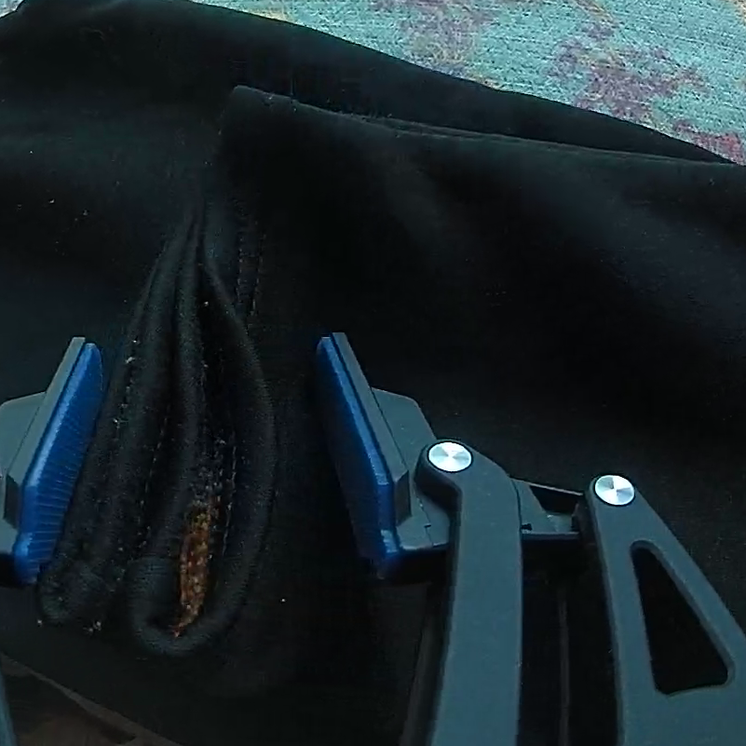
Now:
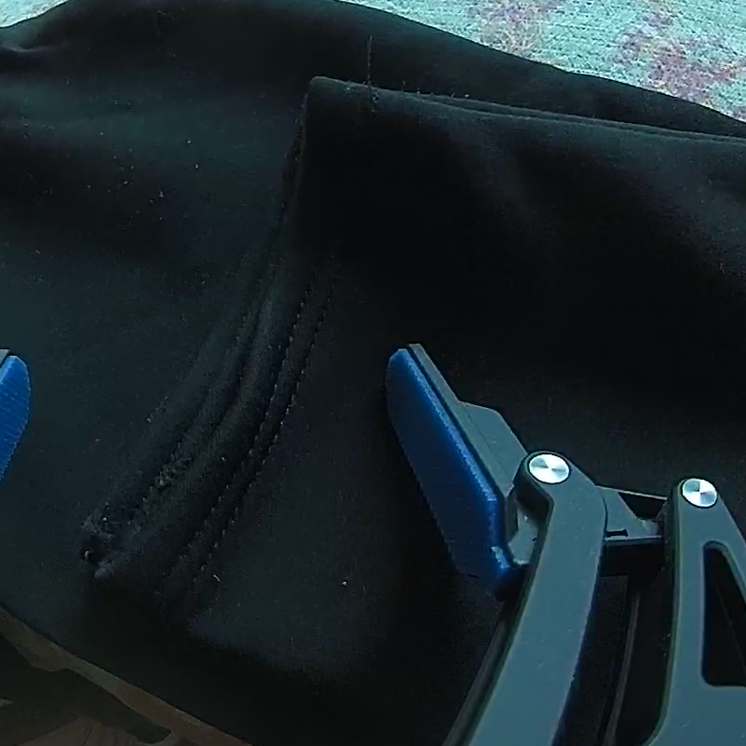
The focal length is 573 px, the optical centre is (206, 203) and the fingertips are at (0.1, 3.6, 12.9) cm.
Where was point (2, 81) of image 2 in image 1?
out of view
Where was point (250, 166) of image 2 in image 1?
[174, 179]
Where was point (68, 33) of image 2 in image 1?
[3, 50]
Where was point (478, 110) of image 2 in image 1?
[394, 128]
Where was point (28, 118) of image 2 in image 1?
out of view
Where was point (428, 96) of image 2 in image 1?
[347, 113]
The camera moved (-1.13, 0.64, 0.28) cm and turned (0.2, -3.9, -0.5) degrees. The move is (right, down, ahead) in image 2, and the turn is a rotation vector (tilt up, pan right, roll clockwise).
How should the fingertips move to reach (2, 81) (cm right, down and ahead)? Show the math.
Match in image 1: out of view, so can't triangulate
Estimated depth: about 24.0 cm
Right of the camera: about -9.1 cm
Down from the camera: about -5.5 cm
Offset = (right, down, depth) - fingertips = (-9.1, -5.5, 24.0) - (0.1, 3.6, 12.9) = (-9.2, -9.1, 11.1) cm
Between the fingers? no
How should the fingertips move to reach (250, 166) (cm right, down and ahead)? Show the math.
Match in image 1: (174, 179)
Lens distortion: small
Without the rotation = (174, 179) rotated by (-0.2, 3.9, 0.5) degrees = (213, 181)
Shift in x = 213 - 250 = -37 px
Pixels from centre = 213 - 206 = 7 px
Depth = (focal length * move right - pixels from centre * move ahead) / shift = (573 * (-1.13) - 7 * 0.28) / (-37) = (-647.49 - 1.96) / (-37) = -649.45 / (-37) = 17.6 cm
Right of the camera = (x - centre x) * depth / focal length = (250 - 206) * 17.6 / 573 = 1.4 cm
Down from the camera = (y - centre y) * depth / focal length = (166 - 203) * 17.6 / 573 = -1.1 cm
Offset = (right, down, depth) - fingertips = (1.4, -1.1, 17.6) - (0.1, 3.6, 12.9) = (1.3, -4.7, 4.7) cm
Between the fingers? no
